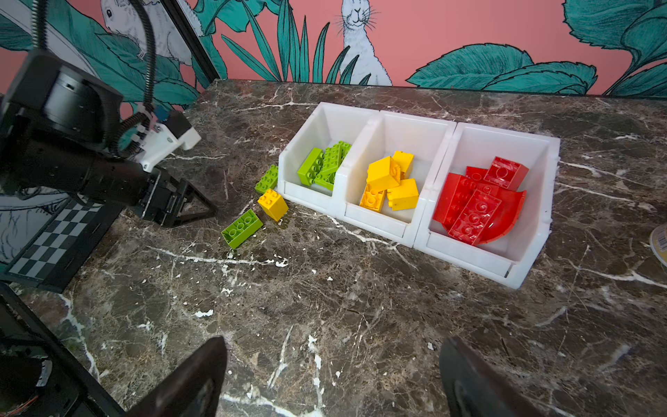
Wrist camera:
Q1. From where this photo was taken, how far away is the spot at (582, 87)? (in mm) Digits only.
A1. 440

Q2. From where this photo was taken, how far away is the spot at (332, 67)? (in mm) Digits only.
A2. 616

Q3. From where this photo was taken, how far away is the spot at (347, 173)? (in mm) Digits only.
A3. 334

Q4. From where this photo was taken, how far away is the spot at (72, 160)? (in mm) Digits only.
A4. 257

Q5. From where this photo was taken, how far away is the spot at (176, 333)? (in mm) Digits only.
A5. 351

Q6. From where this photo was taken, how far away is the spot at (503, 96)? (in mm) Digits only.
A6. 458

